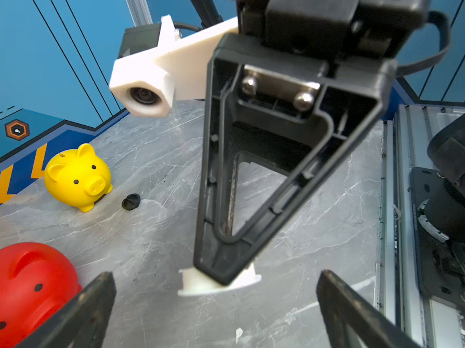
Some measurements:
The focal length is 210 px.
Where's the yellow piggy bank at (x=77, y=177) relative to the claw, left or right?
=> left
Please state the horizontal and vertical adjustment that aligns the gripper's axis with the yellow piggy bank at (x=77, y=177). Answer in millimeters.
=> 245mm to the left, 97mm down
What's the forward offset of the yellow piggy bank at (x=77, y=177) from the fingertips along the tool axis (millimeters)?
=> 256mm
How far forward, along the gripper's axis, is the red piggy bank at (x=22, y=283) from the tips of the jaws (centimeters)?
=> 8.3cm
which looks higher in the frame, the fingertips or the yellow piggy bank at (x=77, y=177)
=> the yellow piggy bank at (x=77, y=177)
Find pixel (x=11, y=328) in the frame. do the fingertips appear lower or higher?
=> higher
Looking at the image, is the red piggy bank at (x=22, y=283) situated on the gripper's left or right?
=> left
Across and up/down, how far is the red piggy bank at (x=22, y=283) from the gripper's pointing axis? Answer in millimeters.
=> 208mm to the left, 119mm down
